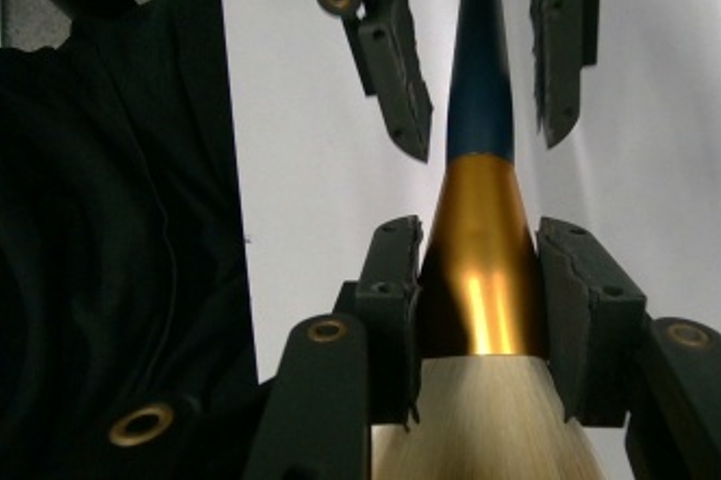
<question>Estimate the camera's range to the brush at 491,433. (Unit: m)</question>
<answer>The brush at 491,433 has a depth from the camera of 0.066 m.</answer>
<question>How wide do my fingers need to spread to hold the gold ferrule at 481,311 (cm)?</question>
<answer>From the image, the width of the gold ferrule at 481,311 is estimated at 2.0 cm.</answer>
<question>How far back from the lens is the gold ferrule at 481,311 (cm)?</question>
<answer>In this image, the depth of the gold ferrule at 481,311 is roughly 7.8 cm.</answer>
